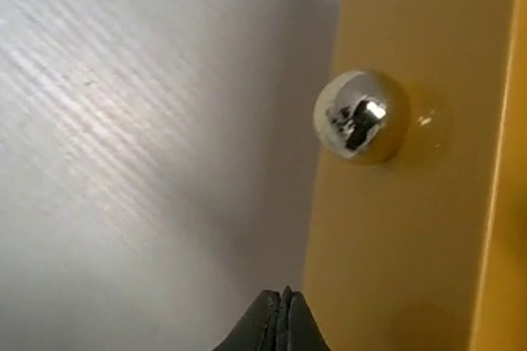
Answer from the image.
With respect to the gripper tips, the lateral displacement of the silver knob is 0.7 inches right.
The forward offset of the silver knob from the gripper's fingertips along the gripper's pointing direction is 1.2 inches.
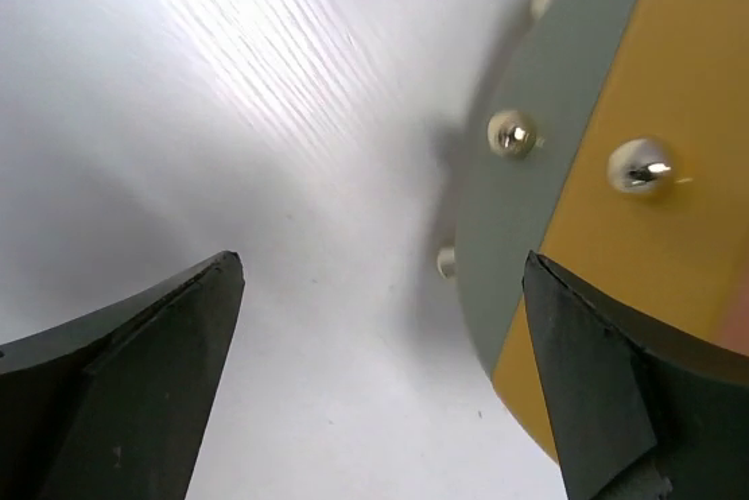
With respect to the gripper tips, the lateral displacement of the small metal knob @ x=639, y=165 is 3.4 inches right.
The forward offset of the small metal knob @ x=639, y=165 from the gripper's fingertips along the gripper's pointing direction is 1.7 inches.
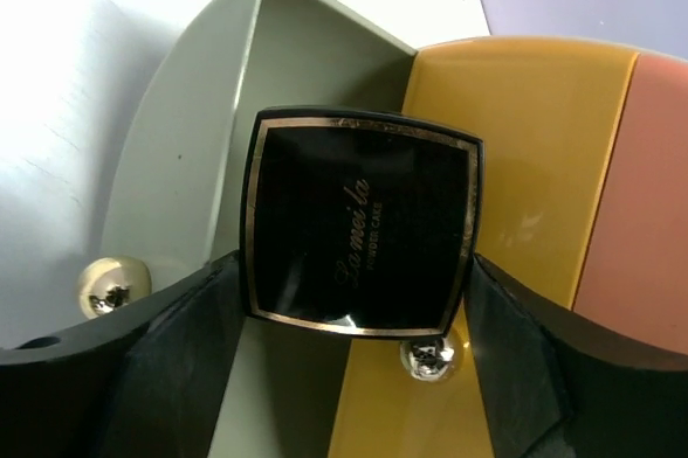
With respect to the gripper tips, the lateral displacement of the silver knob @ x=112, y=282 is 3.1 inches left.
